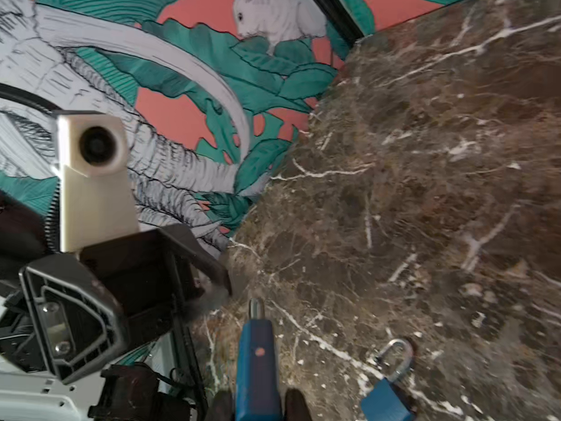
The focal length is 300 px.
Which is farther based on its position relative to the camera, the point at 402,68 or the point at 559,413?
the point at 402,68

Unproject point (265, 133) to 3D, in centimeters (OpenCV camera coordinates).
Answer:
(-3.9, -16.7, 73.4)

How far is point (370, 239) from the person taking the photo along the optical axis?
1.290ft

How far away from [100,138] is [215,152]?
0.520m

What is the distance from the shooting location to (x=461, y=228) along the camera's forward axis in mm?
318

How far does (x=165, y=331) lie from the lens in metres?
0.198

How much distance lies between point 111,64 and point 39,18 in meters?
0.121

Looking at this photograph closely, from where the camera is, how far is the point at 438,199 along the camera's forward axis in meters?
0.354

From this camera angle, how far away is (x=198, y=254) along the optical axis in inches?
6.52

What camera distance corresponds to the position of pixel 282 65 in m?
0.719

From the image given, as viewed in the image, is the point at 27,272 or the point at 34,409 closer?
the point at 27,272

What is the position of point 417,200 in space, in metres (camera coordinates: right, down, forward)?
(0.158, -0.010, 0.374)

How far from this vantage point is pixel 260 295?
0.500 m

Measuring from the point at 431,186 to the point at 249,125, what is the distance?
1.480 ft

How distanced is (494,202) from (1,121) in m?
0.741

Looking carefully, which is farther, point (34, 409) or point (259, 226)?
point (259, 226)

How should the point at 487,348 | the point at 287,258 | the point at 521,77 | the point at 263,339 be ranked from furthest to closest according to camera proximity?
1. the point at 287,258
2. the point at 521,77
3. the point at 487,348
4. the point at 263,339

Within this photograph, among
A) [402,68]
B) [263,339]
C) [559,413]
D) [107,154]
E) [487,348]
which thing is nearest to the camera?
[263,339]

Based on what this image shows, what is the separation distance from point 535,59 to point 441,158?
0.415 feet

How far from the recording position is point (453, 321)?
27.6cm

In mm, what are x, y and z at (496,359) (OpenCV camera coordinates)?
(163, 107, 240)

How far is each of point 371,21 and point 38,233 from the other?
0.732 meters

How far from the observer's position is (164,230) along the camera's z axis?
19.5 centimetres
